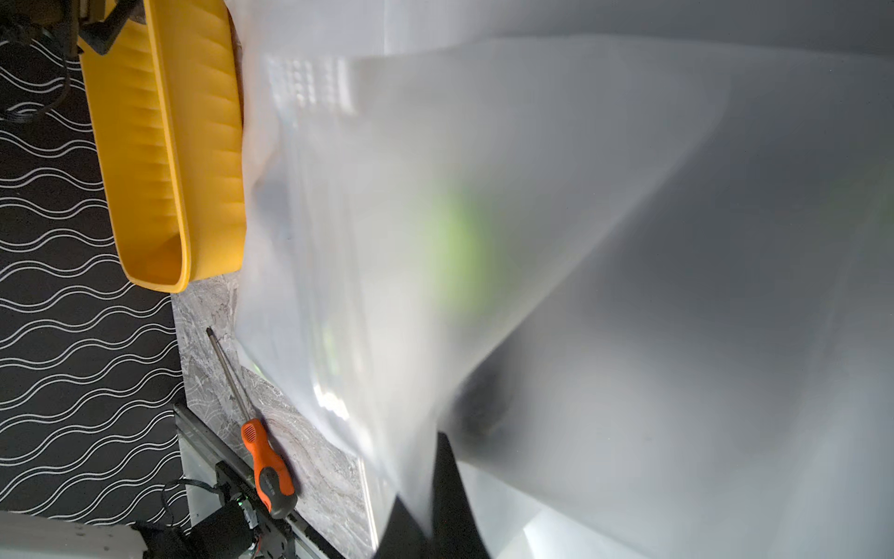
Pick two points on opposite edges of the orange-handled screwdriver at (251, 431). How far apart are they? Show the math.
True span: about 25.5 cm
Edge pixels: (208, 327), (286, 514)
Apparent span = sqrt((286 - 208)^2 + (514 - 327)^2) = 203 px
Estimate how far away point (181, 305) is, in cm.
50.6
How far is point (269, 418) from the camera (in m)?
0.38
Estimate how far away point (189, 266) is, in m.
0.27
